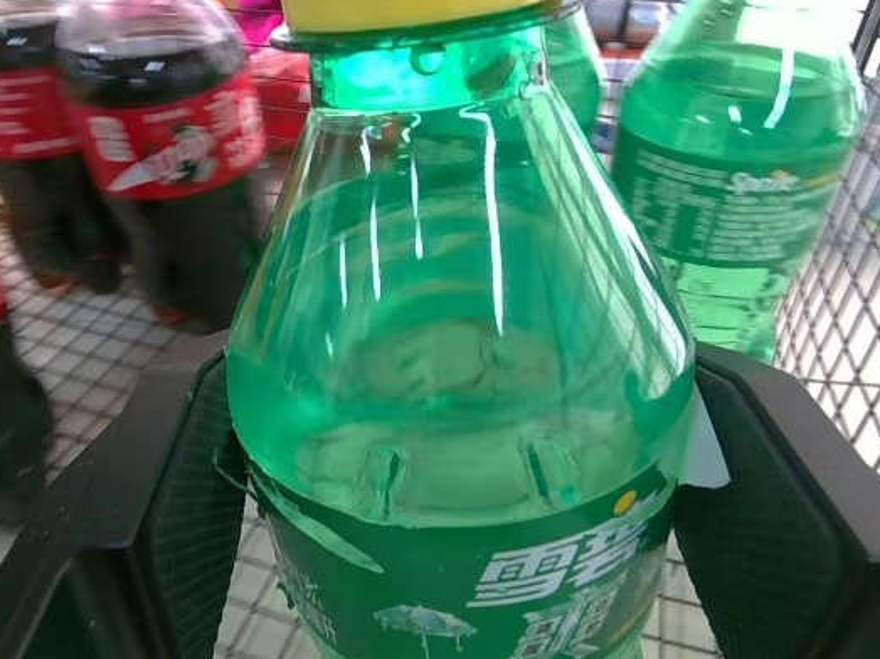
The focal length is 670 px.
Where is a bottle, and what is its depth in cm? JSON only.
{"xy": [434, 533], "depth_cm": 6.6}
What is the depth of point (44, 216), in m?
0.269
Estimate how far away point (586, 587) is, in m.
0.070
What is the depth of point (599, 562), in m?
0.069
